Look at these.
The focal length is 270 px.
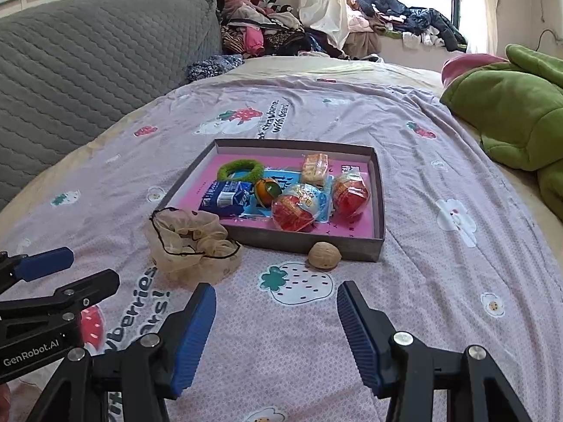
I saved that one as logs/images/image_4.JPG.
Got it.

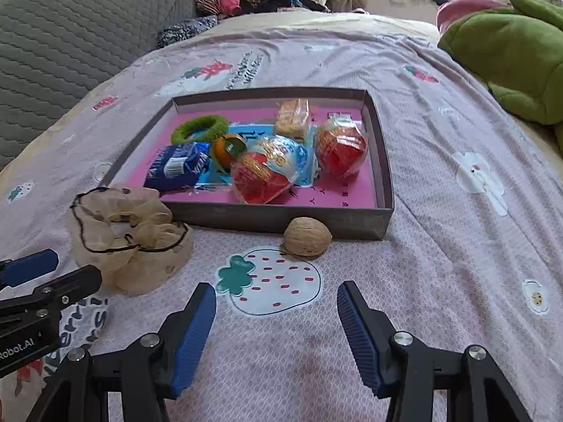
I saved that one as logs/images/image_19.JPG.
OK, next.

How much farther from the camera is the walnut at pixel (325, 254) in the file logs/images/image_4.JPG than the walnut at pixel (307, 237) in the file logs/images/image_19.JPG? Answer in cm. 8.6 centimetres.
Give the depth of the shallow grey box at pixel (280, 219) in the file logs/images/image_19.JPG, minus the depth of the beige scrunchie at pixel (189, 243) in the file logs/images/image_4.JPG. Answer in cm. -7.7 centimetres.
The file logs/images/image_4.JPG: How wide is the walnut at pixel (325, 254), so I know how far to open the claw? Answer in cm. 3.5 centimetres.
